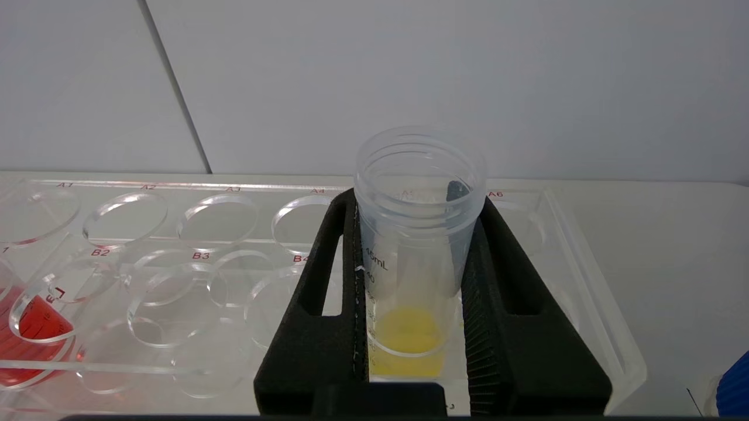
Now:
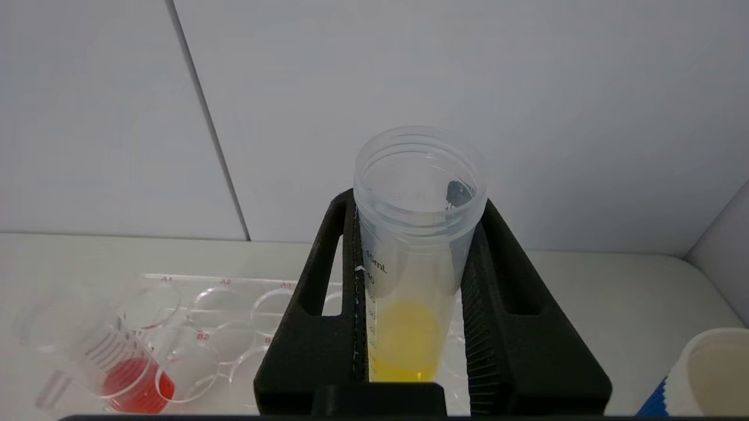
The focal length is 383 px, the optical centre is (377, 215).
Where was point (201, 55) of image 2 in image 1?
out of view
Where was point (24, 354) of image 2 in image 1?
out of view
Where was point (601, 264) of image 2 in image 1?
[650, 192]
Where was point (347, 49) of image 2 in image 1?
out of view
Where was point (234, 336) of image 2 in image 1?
[172, 272]
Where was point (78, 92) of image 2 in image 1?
out of view
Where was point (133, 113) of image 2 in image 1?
out of view
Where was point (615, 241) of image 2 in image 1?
[667, 163]
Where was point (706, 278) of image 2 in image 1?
out of view
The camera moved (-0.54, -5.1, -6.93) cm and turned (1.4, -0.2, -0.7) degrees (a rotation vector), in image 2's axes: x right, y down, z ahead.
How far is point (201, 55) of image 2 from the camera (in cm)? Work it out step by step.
Match in image 1: out of view, so can't triangulate
Estimated depth ≈ 23.5 cm
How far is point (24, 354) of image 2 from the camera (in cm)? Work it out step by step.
Match in image 1: out of view, so can't triangulate
Estimated depth ≈ 27.3 cm
